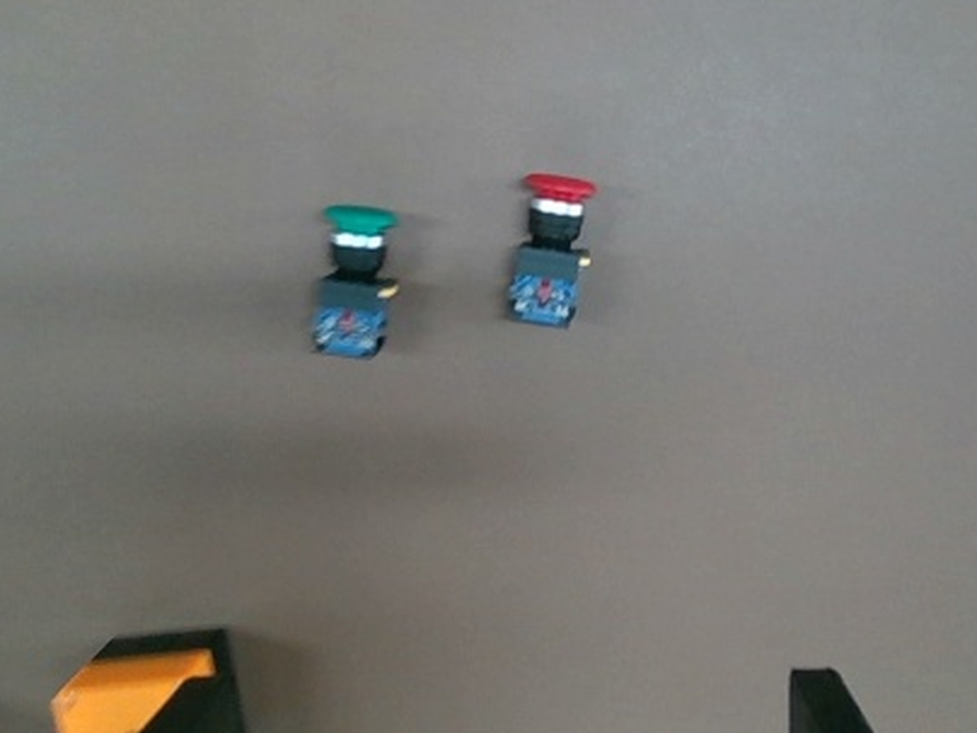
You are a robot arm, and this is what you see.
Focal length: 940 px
Which sideways move, left or right, gets the gripper away from the orange box at (112, 700)?
Options: left | right
right
To drag the orange box at (112, 700) across to the red cap at (562, 187), does it go up or down in the image?
Options: up | down
up
Would the gripper's fingertips pass the red cap at (562, 187) on a forward move of 0.2 m?
Options: No | Yes
No
With the orange box at (112, 700) as reference, answer right or left: where is the red cap at (562, 187) in the image?
Options: right | left
right
